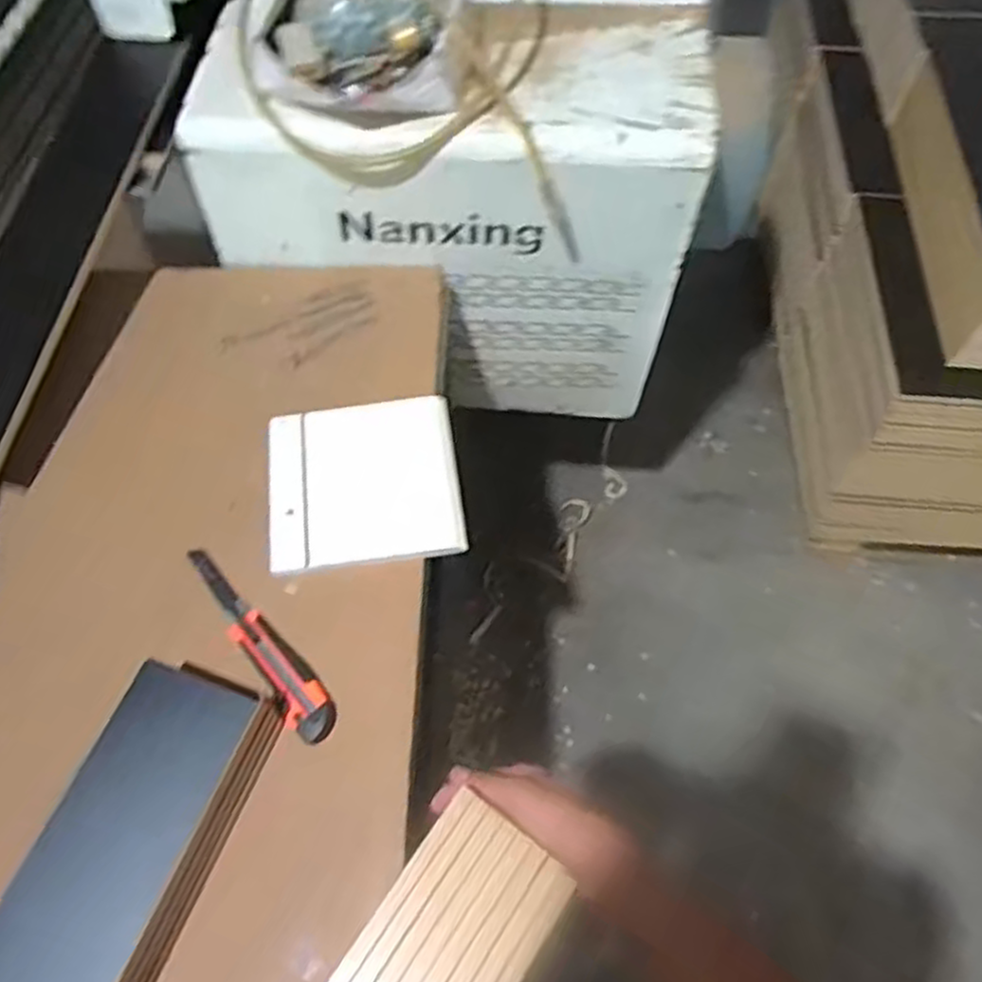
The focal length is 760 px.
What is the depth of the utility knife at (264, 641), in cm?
71.2
